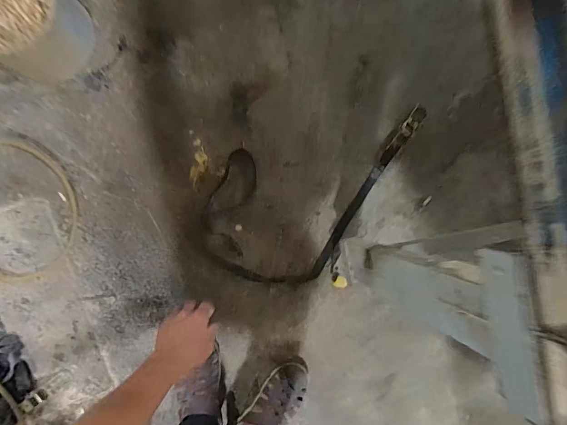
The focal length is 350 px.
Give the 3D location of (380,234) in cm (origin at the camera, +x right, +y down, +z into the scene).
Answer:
(26.1, 5.8, 94.9)

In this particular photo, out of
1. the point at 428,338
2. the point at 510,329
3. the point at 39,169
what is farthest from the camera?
the point at 428,338

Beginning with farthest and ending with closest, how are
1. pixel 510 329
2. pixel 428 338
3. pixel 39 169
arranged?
pixel 428 338 > pixel 39 169 > pixel 510 329

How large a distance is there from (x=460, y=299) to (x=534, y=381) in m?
0.11

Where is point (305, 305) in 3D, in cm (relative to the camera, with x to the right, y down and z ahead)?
(5.8, 24.6, 93.5)

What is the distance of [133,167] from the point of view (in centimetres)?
87.9

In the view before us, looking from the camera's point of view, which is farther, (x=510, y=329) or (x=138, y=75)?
(x=138, y=75)

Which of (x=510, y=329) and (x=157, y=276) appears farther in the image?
(x=157, y=276)

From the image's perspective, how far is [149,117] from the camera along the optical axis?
0.88 metres

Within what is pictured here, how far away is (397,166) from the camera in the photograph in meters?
0.93

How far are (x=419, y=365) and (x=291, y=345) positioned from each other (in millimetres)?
360

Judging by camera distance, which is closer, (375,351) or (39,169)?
(39,169)

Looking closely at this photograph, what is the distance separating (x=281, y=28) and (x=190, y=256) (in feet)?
2.04

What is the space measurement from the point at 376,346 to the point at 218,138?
27.52 inches

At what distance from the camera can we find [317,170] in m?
0.93

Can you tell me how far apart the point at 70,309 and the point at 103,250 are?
16.5 cm

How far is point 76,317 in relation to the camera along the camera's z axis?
884 mm

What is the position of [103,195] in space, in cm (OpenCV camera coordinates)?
(-44.8, -4.4, 87.9)

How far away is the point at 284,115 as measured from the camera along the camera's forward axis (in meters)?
0.92

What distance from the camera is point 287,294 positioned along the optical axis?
0.93 metres

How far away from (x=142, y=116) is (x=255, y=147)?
0.948 feet

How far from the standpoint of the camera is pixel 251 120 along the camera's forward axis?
0.91m

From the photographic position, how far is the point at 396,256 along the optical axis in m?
0.55
